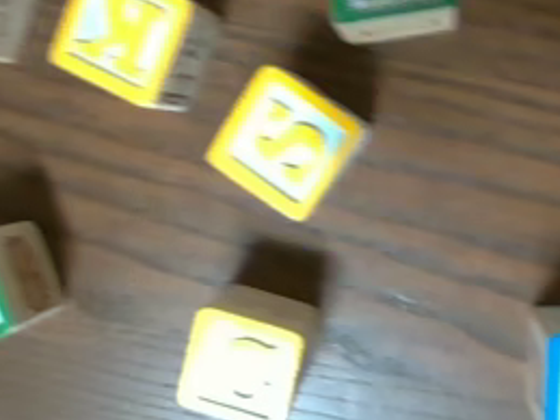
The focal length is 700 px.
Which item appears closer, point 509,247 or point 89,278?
point 509,247

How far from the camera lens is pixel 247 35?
211mm

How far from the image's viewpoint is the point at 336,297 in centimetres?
21.3

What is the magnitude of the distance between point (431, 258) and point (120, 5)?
11.0 centimetres

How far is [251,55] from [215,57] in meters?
0.01

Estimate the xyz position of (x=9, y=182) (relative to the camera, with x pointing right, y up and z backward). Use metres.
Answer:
(-0.086, 0.008, -0.231)

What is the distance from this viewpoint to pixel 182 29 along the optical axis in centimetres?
18.4

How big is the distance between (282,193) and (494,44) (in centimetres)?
7.5

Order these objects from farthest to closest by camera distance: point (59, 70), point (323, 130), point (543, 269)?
point (59, 70) → point (543, 269) → point (323, 130)

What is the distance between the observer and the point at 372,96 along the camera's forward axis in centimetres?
20.5

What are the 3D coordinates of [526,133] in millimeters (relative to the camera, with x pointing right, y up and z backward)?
(71, 22, -197)

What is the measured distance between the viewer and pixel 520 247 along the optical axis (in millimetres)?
201

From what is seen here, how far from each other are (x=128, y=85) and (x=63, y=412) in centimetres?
11.6

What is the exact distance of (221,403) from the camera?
19.2 cm

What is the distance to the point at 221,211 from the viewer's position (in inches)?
8.58

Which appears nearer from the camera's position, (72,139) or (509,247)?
(509,247)

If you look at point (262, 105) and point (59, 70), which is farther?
point (59, 70)

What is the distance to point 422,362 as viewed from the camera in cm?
21.0

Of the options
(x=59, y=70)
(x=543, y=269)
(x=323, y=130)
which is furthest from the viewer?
(x=59, y=70)

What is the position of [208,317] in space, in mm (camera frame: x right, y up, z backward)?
(-19, -29, -190)

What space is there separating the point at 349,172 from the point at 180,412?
0.10 metres

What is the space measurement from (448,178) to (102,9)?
0.343ft

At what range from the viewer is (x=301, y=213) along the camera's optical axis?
183 millimetres
